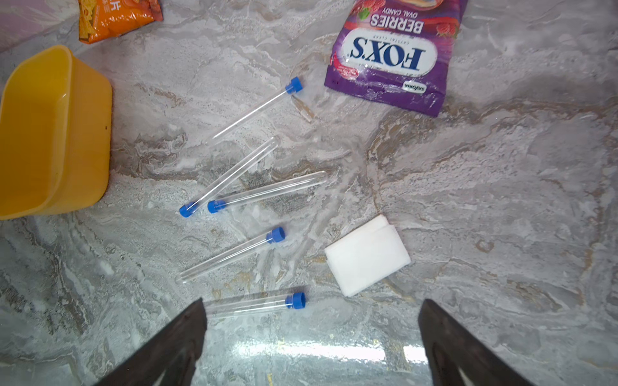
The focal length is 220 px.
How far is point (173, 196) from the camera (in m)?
0.318
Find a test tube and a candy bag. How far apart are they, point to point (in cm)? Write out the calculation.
Test tube: pixel (230, 176), depth ≈ 29.7 cm
Candy bag: pixel (393, 43), depth ≈ 22.9 cm
Gap in the image plane ≈ 23.4 cm
Depth gap = 29.7 - 22.9 = 6.8 cm
Straight-line distance = √(gap in the image plane² + depth gap²) = √(23.4² + 6.8²) = 24.4 cm
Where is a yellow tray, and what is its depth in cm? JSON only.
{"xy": [56, 95], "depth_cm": 40.5}
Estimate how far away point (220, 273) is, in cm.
27.9
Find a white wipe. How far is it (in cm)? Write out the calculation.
Pixel: (368, 253)
Edge pixels: (333, 274), (398, 236)
Span in the image = √((398 - 333)² + (274 - 236)²) = 75 px
Real span ≈ 7.8 cm
Distance from the camera = focal length · real span / span in the image = 220 · 7.8 / 75 = 22.9 cm
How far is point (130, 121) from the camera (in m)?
0.365
